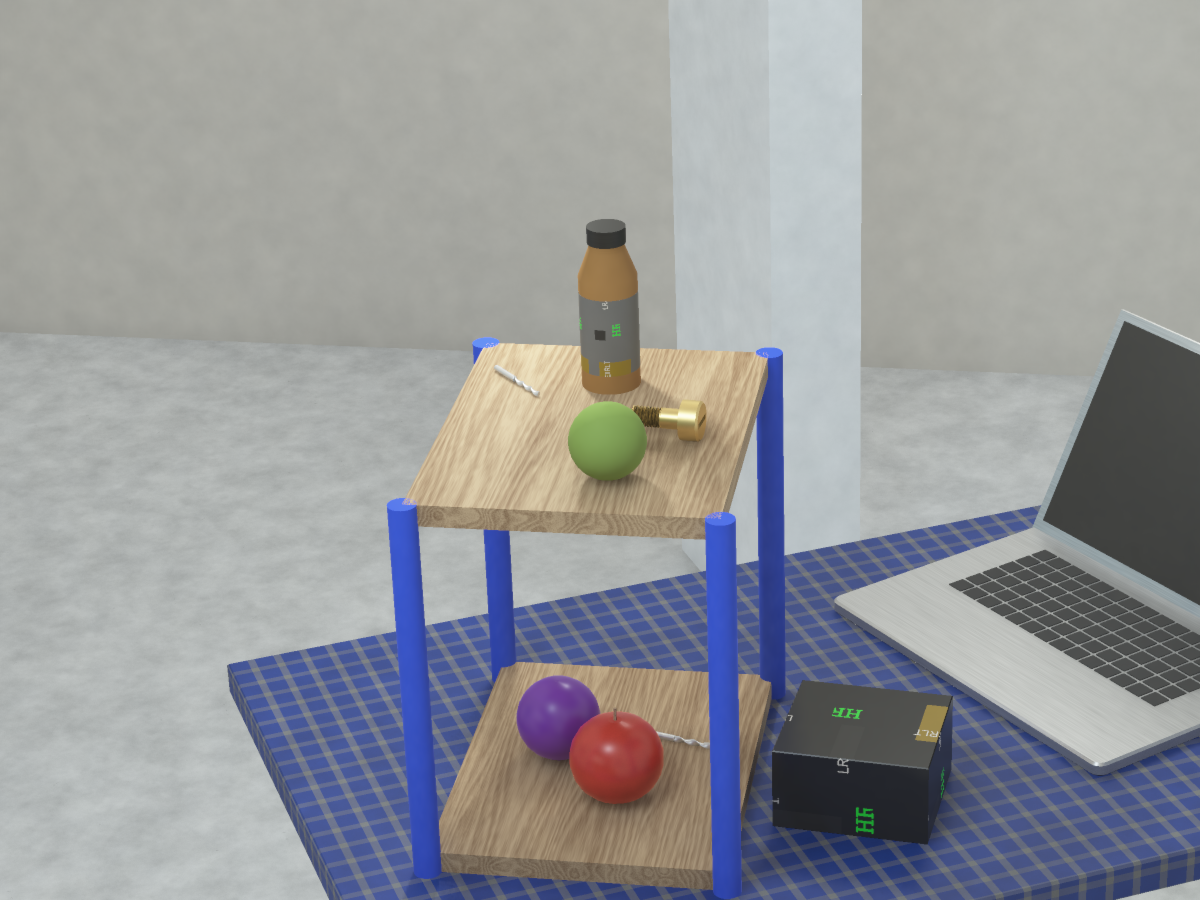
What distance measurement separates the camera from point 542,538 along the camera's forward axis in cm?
441.6

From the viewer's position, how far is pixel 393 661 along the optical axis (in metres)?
2.477

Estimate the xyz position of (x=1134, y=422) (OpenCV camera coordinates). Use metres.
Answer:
(0.476, -0.025, 2.569)

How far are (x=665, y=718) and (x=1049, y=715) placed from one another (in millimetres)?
311

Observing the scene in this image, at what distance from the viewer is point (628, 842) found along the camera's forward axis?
2.177 m

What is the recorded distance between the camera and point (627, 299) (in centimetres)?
218.3

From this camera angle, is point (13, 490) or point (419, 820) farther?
point (13, 490)

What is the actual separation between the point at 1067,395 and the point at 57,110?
1.813 metres

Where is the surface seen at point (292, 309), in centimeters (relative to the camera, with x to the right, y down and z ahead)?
(-54.6, -24.9, 511.7)

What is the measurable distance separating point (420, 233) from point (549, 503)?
3006mm

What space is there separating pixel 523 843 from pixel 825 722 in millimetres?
252

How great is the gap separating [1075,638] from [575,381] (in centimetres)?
51.7

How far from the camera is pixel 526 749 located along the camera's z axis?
90.74 inches

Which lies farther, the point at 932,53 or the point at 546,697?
the point at 932,53

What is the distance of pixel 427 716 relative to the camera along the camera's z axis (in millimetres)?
2117

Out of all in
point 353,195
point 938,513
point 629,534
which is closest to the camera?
point 629,534

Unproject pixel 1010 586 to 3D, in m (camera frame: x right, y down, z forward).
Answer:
(0.361, 0.120, 2.536)

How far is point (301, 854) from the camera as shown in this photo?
364.0 cm

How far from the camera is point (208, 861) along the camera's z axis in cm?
363.3

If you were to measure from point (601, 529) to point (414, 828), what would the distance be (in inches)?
11.58

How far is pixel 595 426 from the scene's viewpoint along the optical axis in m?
2.043

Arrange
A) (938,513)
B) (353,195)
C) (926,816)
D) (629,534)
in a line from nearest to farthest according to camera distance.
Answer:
(629,534) < (926,816) < (938,513) < (353,195)
